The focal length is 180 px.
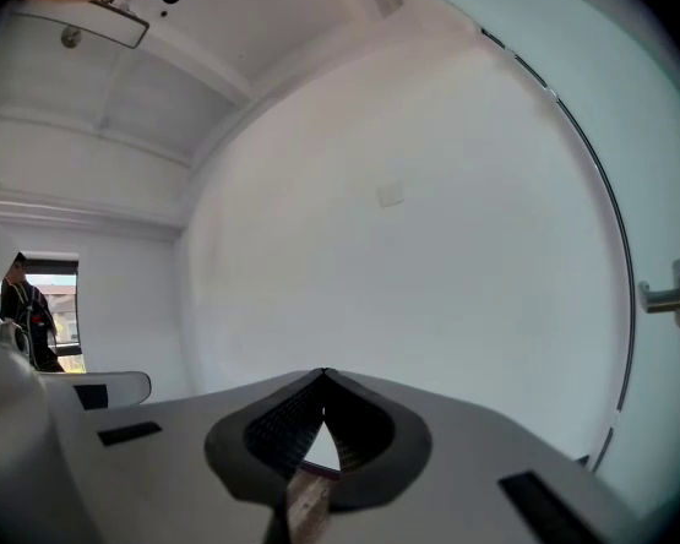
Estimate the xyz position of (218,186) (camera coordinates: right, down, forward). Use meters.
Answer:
(-0.966, -0.698, 1.238)

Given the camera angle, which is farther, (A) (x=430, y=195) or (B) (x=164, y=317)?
(B) (x=164, y=317)

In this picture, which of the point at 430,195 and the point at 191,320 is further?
the point at 191,320

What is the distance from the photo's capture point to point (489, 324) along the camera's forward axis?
1.785 feet

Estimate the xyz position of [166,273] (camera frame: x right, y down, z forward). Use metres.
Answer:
(-1.897, 0.010, 1.536)

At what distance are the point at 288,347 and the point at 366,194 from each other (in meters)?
0.82

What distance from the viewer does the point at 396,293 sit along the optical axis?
2.252 ft

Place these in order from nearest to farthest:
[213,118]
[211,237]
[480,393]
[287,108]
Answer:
[480,393], [287,108], [211,237], [213,118]

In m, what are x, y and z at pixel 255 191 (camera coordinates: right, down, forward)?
(-0.522, -0.507, 1.034)

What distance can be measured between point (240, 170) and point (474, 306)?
1.55 metres

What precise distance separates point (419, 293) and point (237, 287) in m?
1.03

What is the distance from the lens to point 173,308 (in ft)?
5.08

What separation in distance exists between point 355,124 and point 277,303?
99.2cm

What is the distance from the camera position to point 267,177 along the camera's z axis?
99.7 cm

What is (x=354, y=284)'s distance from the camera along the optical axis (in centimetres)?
75.5

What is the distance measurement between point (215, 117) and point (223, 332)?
2375 mm

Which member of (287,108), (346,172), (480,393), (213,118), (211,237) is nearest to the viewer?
(480,393)

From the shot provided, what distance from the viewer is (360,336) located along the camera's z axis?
28.90 inches

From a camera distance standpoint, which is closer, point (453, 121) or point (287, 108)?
point (453, 121)

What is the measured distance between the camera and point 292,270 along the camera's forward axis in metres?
0.89

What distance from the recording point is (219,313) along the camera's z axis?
3.770 feet

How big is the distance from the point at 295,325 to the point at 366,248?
0.50m

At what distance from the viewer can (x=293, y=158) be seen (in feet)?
3.02
